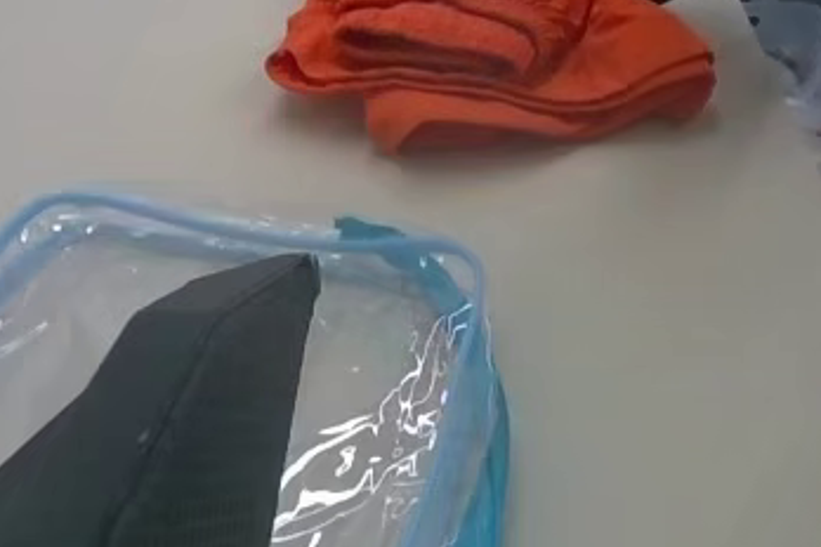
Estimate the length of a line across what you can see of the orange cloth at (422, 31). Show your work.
True span ~ 18.5 cm
Opposite edges: (284, 41), (673, 15)
Span in pixels = sqrt((673 - 284)**2 + (41 - 15)**2) = 390 px
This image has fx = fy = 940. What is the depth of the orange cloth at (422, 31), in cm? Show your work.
Depth = focal length * true span / span in pixels = 940 * 18.5 / 390 = 44.6 cm
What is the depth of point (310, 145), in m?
0.40
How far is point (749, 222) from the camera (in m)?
0.38
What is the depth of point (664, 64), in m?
0.43
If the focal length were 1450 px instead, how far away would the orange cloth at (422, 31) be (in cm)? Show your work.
Depth = focal length * true span / span in pixels = 1450 * 18.5 / 390 = 68.8 cm
